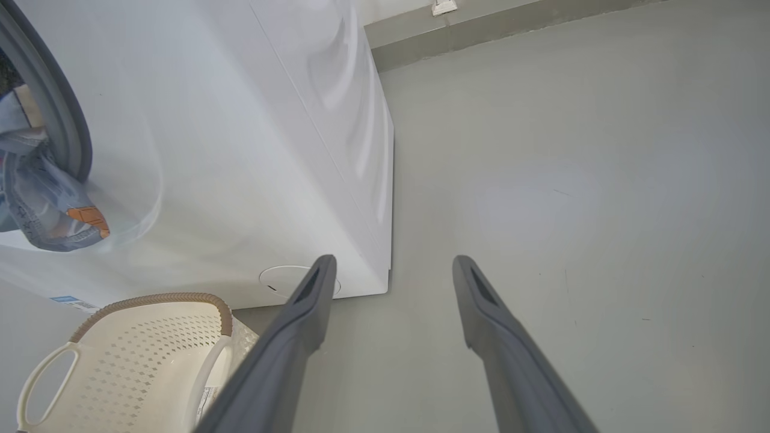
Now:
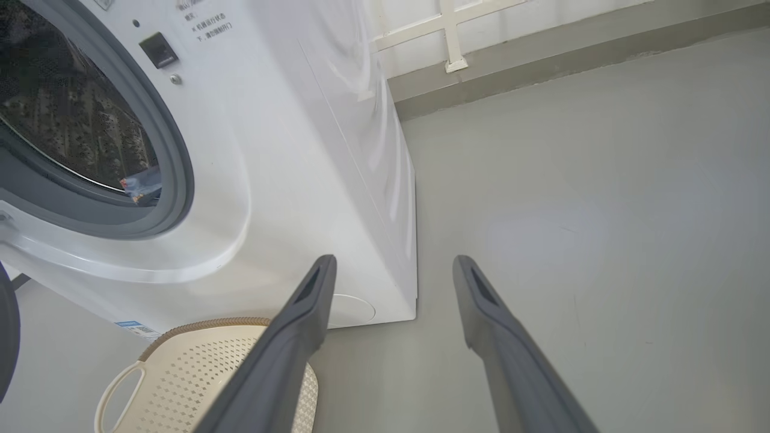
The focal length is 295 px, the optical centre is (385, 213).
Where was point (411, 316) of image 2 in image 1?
[383, 289]
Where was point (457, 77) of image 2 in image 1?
[444, 21]
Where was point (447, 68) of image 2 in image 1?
[434, 11]
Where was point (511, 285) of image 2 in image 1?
[495, 255]
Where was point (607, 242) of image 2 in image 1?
[604, 207]
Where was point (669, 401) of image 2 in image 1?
[667, 387]
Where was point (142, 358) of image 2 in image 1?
[74, 339]
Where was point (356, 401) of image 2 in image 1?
[320, 382]
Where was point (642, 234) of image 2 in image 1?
[643, 199]
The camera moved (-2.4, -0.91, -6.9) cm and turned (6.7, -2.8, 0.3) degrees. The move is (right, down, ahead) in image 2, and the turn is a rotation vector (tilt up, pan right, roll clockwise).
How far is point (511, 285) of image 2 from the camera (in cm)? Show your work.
Same point in image 1: (495, 255)
Lens distortion: small
Corrected for the turn = (495, 255) rotated by (-6.7, 2.8, -0.3) degrees = (515, 292)
Shift in y = 292 − 285 = 7 px, too small to triangulate
Estimated depth ≈ 46.9 cm
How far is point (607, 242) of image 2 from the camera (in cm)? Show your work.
Same point in image 1: (604, 207)
Lens distortion: small
Corrected for the turn = (604, 207) rotated by (-6.7, 2.8, -0.3) degrees = (628, 241)
Shift in x = 628 − 607 = 21 px
Pixels from centre = 628 − 385 = 243 px
Depth = (focal length × move right − pixels from centre × move ahead) / shift = (295 × (-2.4) − 243 × (-6.9)) / 21 = (-708 − (-1676.7)) / 21 = 968.7 / 21 = 46.1 cm
